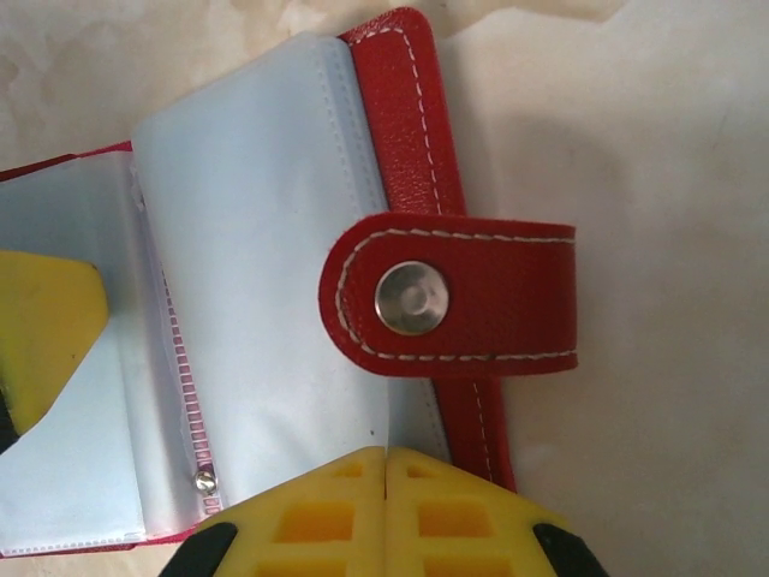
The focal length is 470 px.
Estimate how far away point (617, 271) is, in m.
0.08
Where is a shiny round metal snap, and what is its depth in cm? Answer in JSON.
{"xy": [412, 291], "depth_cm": 6.6}
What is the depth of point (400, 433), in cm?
8.9
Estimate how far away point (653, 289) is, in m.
0.07
